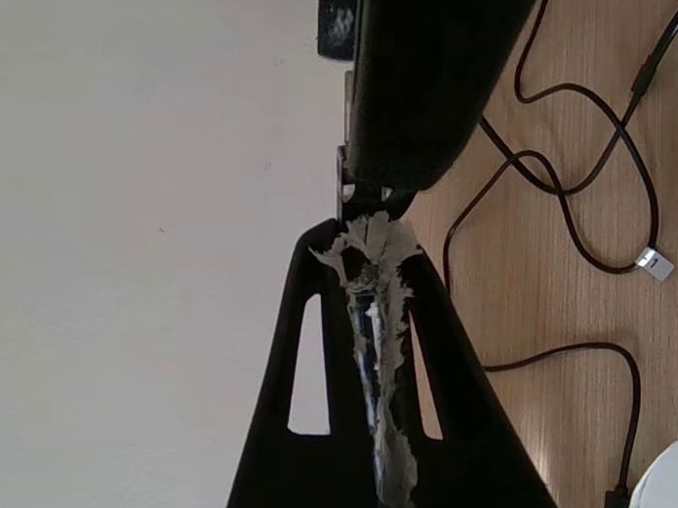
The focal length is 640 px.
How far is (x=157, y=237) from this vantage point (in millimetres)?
442

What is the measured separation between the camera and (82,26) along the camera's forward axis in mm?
438

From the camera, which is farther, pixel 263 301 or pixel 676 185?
pixel 263 301

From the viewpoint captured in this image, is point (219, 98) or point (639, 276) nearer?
point (639, 276)

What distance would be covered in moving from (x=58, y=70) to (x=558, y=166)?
13.59 inches

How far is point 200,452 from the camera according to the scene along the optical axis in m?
0.433

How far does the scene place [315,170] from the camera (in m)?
0.520

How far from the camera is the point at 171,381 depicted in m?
0.430

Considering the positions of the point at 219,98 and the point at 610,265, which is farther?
the point at 219,98

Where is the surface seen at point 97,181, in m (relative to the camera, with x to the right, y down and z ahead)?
(-0.166, -0.050, 0.426)

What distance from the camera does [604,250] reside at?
39.2 centimetres

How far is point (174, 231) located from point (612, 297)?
29.0 cm

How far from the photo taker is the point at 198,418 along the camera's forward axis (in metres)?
0.436

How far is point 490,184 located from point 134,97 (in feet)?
0.884

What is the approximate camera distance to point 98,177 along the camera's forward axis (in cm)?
42.7

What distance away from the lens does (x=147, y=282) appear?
433 millimetres

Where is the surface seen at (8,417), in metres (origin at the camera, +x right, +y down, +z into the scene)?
(-0.204, 0.101, 0.374)

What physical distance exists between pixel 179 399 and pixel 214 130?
20.1 centimetres

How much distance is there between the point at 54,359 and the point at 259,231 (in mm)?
173

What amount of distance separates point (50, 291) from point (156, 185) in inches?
4.11

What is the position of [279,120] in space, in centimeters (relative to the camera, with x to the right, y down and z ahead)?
(-4.9, -10.7, 51.0)
